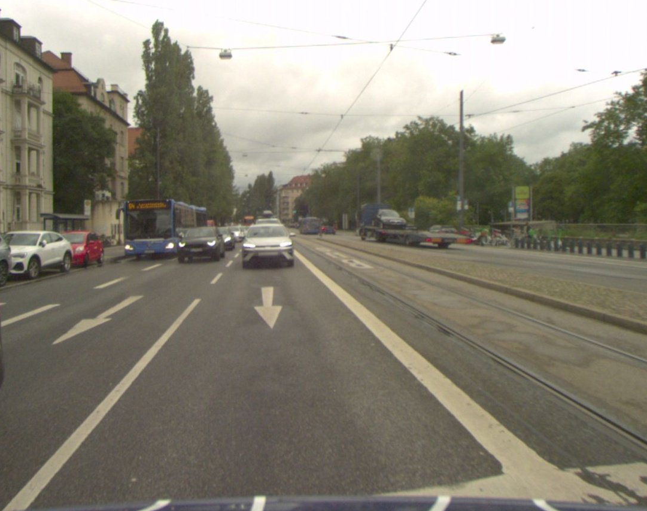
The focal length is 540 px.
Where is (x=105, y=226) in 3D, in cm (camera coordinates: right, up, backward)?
(-1868, 244, -4396)

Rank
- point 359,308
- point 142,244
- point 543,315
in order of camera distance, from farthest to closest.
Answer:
point 142,244
point 359,308
point 543,315

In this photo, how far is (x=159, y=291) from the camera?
44.6 ft

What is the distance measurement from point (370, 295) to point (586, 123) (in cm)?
6481

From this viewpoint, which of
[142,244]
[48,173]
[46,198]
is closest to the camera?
[142,244]

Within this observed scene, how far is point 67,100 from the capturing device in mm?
51896

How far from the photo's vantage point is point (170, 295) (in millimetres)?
12648

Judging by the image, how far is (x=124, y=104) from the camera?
7504cm

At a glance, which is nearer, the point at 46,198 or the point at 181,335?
the point at 181,335

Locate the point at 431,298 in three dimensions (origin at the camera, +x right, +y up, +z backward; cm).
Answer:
(198, -82, -1096)

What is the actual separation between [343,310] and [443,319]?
1761mm

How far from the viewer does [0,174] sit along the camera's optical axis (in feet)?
120

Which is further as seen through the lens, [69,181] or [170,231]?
[69,181]

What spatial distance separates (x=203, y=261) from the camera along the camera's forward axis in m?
24.1

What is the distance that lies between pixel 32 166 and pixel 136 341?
1729 inches

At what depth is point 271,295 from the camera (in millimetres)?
12247

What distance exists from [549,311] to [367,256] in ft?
44.2

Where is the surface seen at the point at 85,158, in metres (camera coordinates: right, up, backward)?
(-23.43, 9.44, -50.11)

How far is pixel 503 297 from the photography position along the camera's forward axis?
11299 millimetres

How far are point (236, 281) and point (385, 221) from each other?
26871 millimetres

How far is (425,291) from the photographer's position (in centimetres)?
1192

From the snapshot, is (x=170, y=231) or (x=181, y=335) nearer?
(x=181, y=335)

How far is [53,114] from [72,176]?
6332 millimetres
